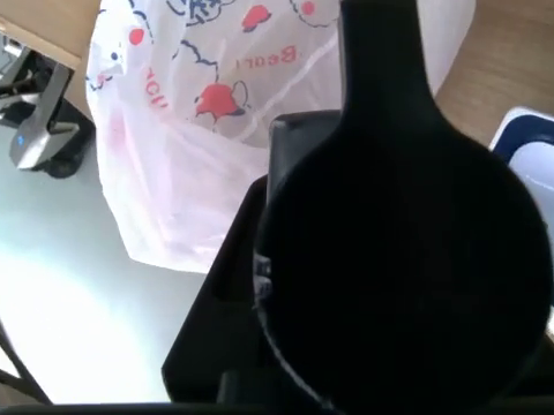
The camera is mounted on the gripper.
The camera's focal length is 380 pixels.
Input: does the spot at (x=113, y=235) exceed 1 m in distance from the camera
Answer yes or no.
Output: Yes
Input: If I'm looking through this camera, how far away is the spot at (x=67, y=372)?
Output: Approximately 1.62 m
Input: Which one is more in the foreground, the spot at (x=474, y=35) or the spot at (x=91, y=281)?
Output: The spot at (x=474, y=35)
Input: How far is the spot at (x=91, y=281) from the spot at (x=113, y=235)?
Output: Approximately 0.22 m
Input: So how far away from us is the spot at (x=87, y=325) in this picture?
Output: Approximately 1.62 m
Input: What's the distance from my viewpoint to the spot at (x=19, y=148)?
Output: Approximately 1.72 m
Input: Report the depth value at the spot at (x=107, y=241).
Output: Approximately 1.67 m
